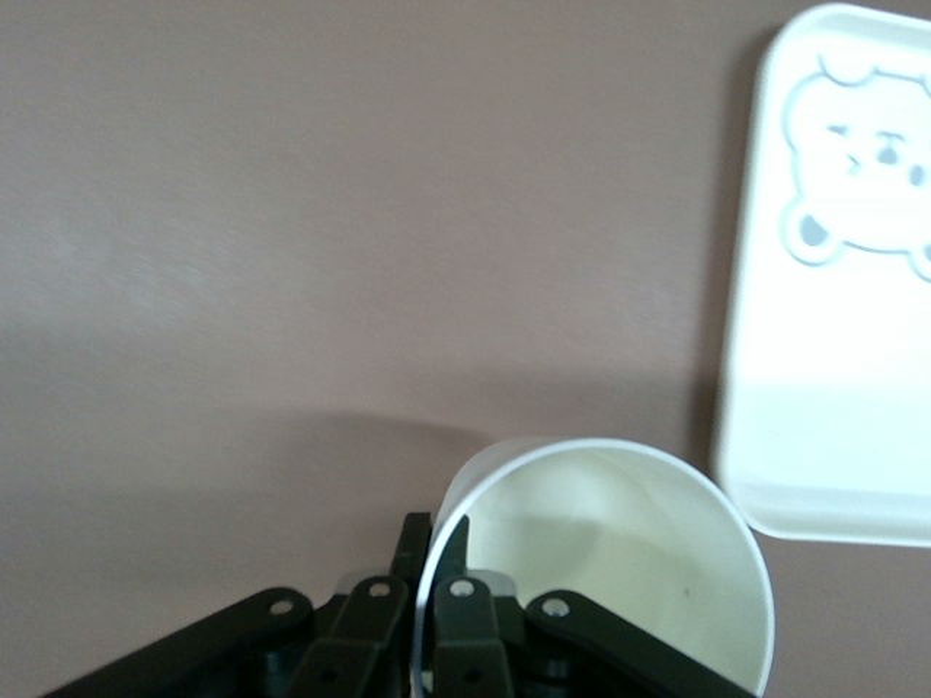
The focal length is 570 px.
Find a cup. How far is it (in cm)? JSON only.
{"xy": [608, 519], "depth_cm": 18.4}
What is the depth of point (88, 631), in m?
0.212
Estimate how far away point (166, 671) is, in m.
0.092
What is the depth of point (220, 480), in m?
0.216
